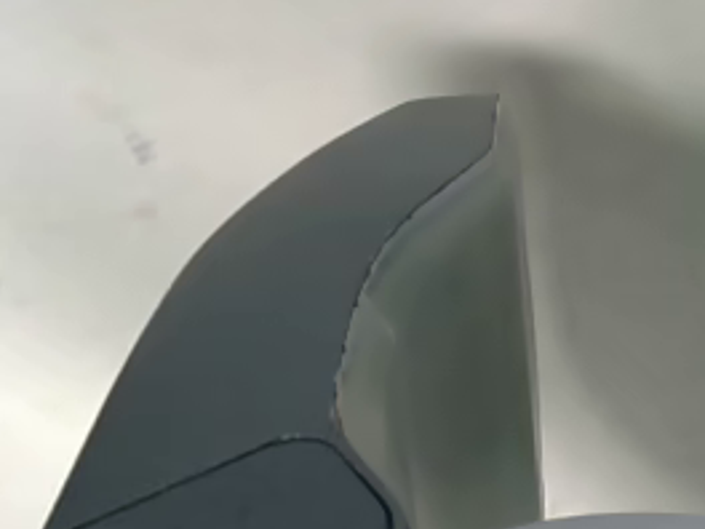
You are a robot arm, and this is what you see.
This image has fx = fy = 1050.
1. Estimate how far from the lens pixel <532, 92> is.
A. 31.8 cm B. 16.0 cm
B. 16.0 cm
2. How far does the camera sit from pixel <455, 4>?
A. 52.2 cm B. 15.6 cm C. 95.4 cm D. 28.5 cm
B. 15.6 cm
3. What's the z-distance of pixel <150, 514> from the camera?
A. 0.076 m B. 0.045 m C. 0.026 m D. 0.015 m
A. 0.076 m
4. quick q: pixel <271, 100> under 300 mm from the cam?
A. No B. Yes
B. Yes
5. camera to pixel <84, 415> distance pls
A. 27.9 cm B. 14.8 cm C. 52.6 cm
A. 27.9 cm
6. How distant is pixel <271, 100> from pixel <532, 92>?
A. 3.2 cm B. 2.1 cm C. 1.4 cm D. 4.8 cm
D. 4.8 cm
